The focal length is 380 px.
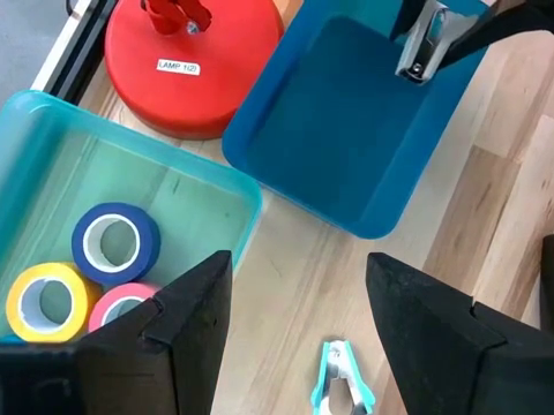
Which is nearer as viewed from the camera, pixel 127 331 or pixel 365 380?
pixel 127 331

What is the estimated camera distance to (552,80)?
327 mm

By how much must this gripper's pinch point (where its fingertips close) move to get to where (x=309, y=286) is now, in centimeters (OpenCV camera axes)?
(1.9, 4.4, 19.3)

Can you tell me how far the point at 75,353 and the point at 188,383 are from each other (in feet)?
0.121

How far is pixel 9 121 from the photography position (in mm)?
249

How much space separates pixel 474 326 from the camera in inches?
2.53

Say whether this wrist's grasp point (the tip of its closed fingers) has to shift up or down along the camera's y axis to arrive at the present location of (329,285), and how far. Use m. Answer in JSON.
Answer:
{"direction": "down", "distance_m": 0.043}

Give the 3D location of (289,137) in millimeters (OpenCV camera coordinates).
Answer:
(10, -58, 314)

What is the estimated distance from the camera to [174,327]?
6.3cm

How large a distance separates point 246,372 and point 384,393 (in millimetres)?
110

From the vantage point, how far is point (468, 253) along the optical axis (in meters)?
0.308

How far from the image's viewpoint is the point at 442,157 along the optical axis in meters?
0.317

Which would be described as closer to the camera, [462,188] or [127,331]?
[127,331]

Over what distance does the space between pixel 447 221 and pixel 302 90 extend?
163mm

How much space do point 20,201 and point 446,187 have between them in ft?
1.137

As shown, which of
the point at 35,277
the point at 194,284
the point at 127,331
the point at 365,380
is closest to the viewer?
the point at 127,331

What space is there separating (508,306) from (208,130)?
0.281 metres

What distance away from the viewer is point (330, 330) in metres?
0.298

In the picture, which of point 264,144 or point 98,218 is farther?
point 264,144

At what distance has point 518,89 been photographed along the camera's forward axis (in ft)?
1.067

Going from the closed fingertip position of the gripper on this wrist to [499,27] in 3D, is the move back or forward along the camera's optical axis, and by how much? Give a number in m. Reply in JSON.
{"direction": "forward", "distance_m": 0.101}

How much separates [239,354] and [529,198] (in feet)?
0.890

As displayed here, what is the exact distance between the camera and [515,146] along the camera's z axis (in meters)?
0.319

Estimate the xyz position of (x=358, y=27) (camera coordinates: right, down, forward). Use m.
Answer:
(0.071, -0.157, 0.327)

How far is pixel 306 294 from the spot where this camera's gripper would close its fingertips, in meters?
0.199

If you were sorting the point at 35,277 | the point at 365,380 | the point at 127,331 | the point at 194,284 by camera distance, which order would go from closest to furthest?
the point at 127,331 < the point at 194,284 < the point at 35,277 < the point at 365,380

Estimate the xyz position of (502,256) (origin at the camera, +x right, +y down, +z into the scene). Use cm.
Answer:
(18.5, 4.0, 30.8)
